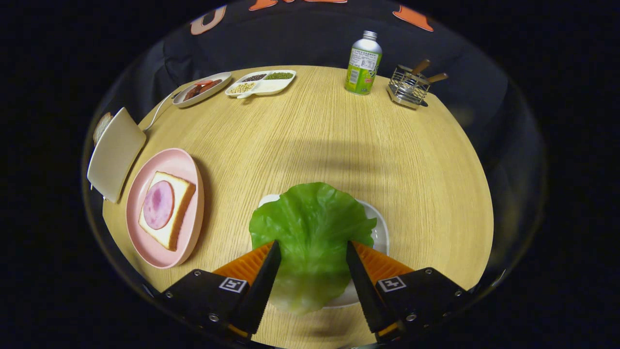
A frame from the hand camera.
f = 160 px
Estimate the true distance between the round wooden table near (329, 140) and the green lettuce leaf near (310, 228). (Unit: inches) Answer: 5.8
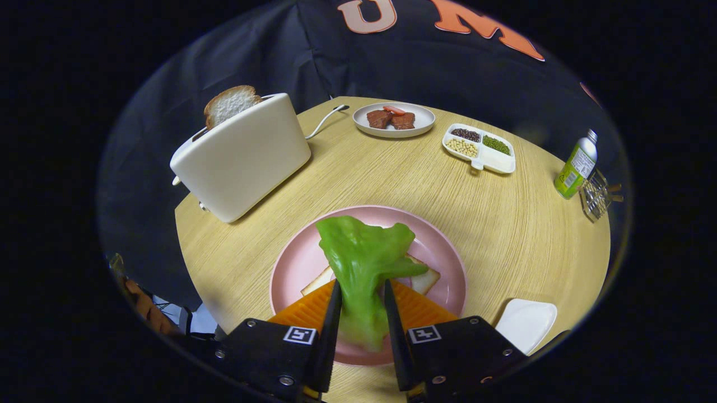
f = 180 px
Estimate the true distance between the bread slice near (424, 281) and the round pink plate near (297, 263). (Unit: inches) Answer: 5.3
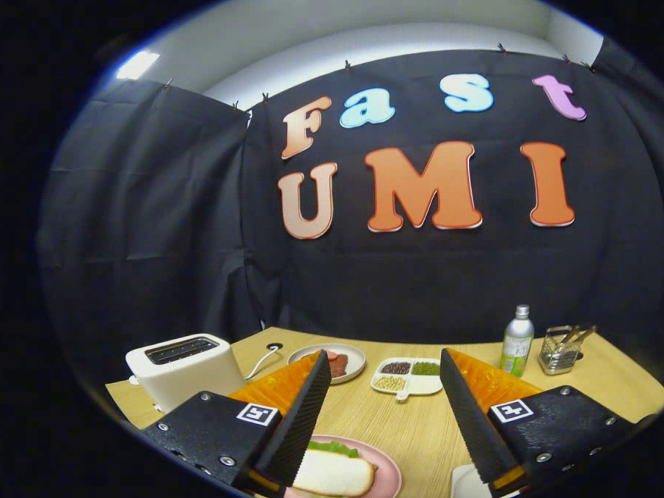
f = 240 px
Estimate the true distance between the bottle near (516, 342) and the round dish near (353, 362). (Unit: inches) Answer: 15.5
